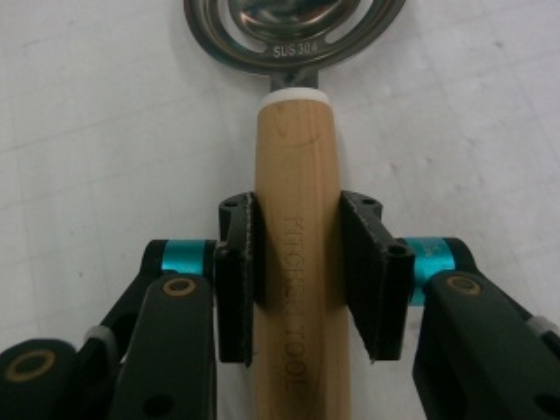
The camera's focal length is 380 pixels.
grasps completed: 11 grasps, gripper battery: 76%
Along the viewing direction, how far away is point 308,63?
4.3 in

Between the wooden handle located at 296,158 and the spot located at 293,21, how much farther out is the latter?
1.0 in

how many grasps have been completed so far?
11 grasps have been completed so far.

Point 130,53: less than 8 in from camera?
yes

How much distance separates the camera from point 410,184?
4.7 in

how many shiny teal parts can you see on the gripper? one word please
two

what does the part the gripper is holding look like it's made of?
light-colored wood

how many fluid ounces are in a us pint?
there are 16 us fluid ounces in a us pint.

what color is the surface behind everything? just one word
white

